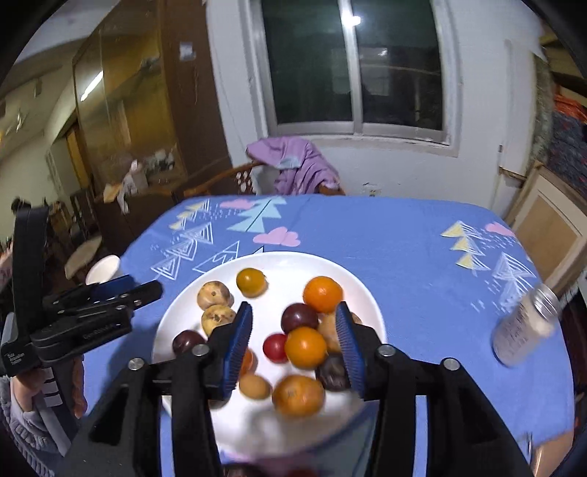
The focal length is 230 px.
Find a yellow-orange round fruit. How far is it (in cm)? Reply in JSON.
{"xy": [298, 396], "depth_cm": 15.3}
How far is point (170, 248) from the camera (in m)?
0.428
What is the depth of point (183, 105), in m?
0.868
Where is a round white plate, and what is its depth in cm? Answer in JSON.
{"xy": [249, 428], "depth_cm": 16.1}
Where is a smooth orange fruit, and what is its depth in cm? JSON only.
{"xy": [323, 294], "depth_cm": 23.4}
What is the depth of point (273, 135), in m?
1.335
